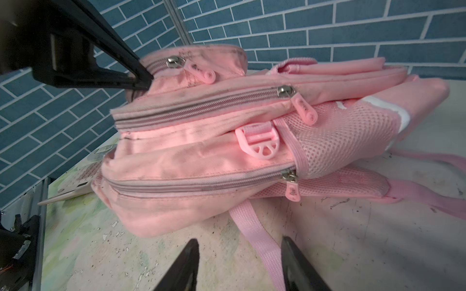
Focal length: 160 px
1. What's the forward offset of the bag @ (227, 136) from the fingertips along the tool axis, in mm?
75
